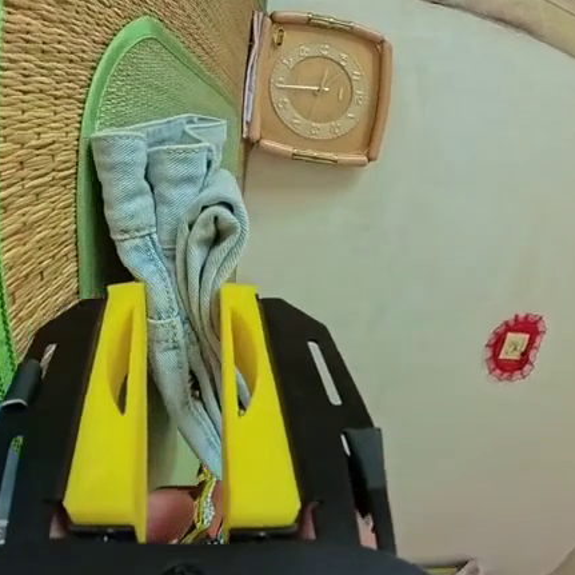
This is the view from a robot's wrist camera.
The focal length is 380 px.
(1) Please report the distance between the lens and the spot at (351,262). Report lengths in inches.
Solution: 54.3 in
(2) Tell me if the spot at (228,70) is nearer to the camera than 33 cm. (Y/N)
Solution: N
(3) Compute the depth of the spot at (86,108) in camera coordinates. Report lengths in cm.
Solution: 19.2 cm
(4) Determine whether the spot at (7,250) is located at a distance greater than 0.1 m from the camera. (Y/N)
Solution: Y
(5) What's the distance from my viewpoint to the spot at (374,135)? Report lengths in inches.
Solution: 46.4 in
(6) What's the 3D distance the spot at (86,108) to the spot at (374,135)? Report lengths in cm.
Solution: 113.4 cm
